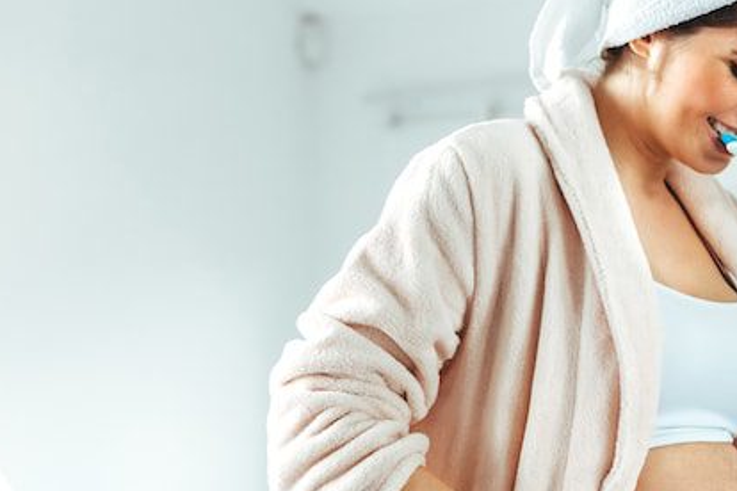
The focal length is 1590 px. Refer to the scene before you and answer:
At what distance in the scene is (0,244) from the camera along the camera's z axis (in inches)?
97.6

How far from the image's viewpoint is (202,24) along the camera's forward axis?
2.87 m

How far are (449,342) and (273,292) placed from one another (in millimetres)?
1834

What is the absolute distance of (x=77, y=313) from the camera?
8.65ft

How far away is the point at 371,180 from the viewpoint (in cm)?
305

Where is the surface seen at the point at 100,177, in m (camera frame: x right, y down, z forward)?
(-0.45, -0.12, 2.66)

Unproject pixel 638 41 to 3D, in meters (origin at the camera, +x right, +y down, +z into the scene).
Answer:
(0.22, -0.17, 1.32)

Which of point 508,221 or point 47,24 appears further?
point 47,24

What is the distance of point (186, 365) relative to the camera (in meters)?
2.87

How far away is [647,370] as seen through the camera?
1.23 metres

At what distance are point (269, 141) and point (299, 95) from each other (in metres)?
0.14

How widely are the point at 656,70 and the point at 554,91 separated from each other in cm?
9

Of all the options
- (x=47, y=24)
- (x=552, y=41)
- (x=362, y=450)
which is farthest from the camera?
(x=47, y=24)

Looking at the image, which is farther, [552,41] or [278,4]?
[278,4]

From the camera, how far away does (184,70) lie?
9.29 ft

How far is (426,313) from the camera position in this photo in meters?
1.21

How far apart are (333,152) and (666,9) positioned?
188cm

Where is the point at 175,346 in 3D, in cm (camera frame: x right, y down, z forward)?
(-35, 18, 284)

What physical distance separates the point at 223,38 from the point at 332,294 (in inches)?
69.2

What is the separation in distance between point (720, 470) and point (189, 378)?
1.68 meters

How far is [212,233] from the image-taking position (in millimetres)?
2907

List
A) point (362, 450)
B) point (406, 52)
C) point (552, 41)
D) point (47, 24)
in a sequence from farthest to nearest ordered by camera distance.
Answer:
point (406, 52) > point (47, 24) > point (552, 41) > point (362, 450)

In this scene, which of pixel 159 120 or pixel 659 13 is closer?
pixel 659 13
